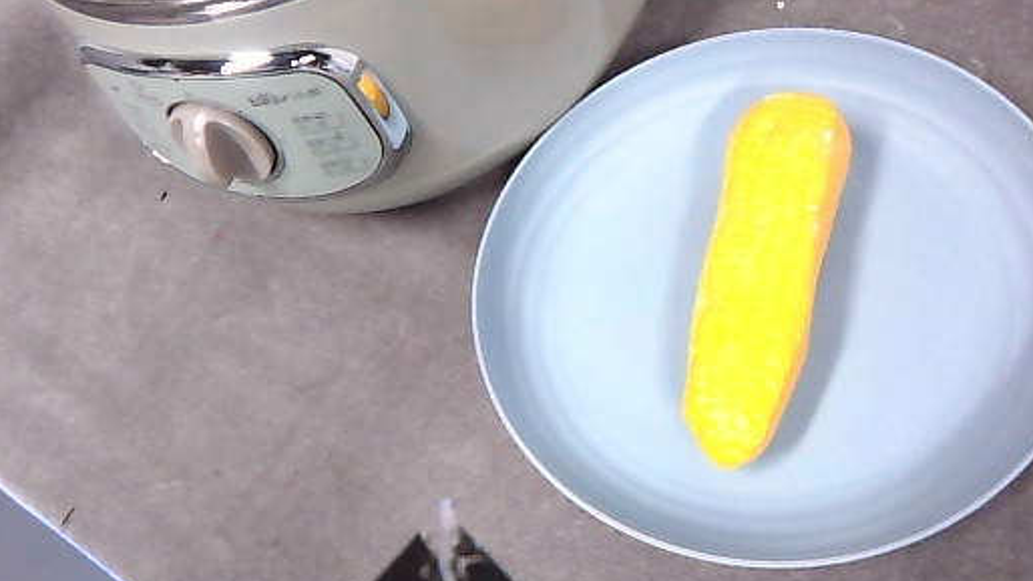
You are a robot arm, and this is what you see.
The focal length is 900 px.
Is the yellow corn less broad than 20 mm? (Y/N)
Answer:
N
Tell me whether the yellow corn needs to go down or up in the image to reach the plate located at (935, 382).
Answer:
down
